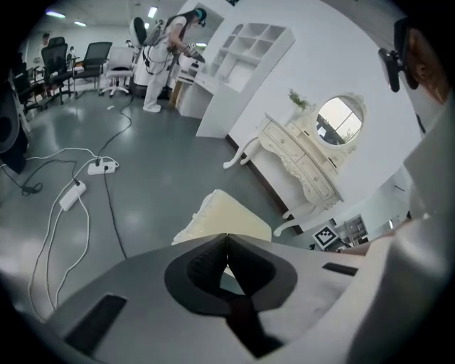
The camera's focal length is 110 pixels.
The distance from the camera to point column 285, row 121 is 901mm.
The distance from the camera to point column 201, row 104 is 1579mm.
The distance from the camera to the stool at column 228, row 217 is 422mm.
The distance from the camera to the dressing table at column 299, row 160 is 757mm.
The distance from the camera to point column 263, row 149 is 1391mm.
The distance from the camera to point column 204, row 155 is 1261mm.
